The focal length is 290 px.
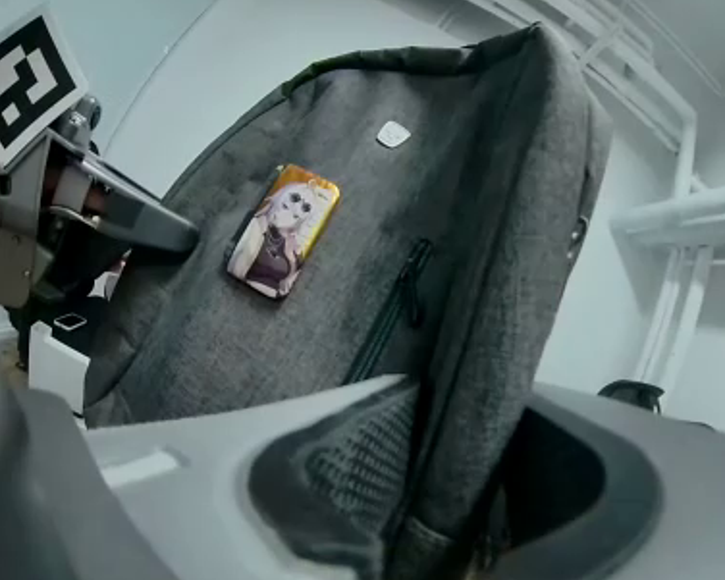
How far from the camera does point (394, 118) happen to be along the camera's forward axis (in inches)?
6.61

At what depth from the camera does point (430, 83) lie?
0.536 feet

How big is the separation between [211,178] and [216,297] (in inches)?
3.62

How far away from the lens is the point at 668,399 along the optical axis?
3.135 ft

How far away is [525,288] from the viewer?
0.267 feet

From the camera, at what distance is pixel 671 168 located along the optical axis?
1.233 m

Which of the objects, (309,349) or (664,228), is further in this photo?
(664,228)

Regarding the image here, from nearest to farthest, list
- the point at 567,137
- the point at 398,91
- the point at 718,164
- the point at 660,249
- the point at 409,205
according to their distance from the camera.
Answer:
the point at 567,137 → the point at 409,205 → the point at 398,91 → the point at 718,164 → the point at 660,249

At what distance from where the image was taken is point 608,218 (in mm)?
1345

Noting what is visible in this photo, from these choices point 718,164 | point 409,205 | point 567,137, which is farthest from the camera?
point 718,164

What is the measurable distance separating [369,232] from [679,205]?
1662 millimetres

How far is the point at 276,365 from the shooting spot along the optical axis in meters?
0.159

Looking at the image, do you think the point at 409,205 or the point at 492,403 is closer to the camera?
the point at 492,403

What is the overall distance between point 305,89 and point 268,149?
0.066 metres

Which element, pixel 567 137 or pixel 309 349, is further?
pixel 309 349

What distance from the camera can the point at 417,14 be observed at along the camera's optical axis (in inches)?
51.26

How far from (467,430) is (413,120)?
0.169 m

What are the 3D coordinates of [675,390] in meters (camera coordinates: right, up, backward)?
(1.516, -0.634, -0.937)

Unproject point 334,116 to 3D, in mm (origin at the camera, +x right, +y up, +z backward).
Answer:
(-26, 119, -187)

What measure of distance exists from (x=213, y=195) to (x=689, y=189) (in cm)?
187.3

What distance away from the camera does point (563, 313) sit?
1419 mm

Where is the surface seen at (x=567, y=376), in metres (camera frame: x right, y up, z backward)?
(1.166, -0.579, -1.450)

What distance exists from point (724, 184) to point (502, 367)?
2.027 meters
